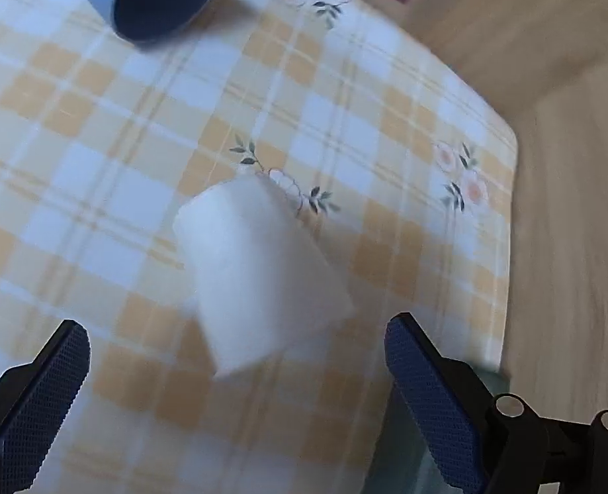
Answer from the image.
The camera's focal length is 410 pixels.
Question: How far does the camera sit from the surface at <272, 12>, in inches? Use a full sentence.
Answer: Looking through the camera, the surface at <272, 12> is about 9.9 inches away.

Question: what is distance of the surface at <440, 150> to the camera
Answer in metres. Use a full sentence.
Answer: The distance from the camera to the surface at <440, 150> is 0.295 metres.

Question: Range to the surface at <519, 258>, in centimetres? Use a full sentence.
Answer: From where the picture was taken, the surface at <519, 258> is about 30.6 centimetres away.

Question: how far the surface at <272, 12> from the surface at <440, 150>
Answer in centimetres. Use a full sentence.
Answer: The direct distance between the surface at <272, 12> and the surface at <440, 150> works out to 16.0 centimetres.

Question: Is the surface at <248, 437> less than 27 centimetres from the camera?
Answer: yes

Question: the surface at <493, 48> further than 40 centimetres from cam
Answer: no

